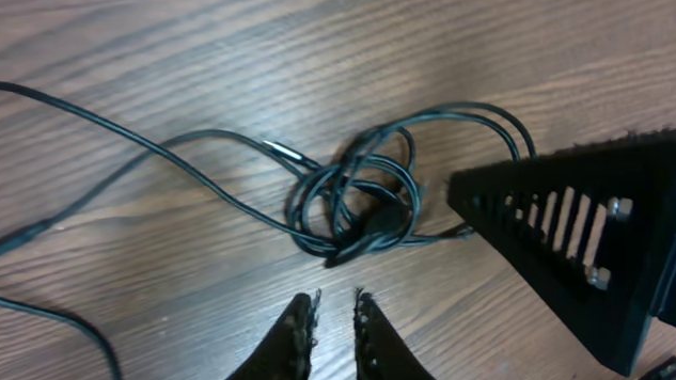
the point at (x=111, y=345) depth (from camera) (mm) = 229
the point at (x=231, y=44) observed depth (mm) = 238
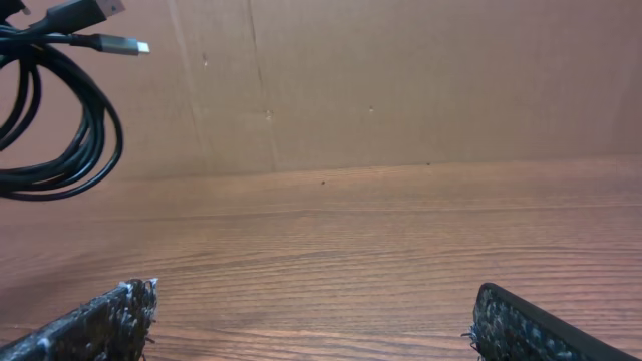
the point at (x=633, y=238) depth (from camera) (mm) = 367
the point at (x=514, y=172) observed depth (mm) = 544
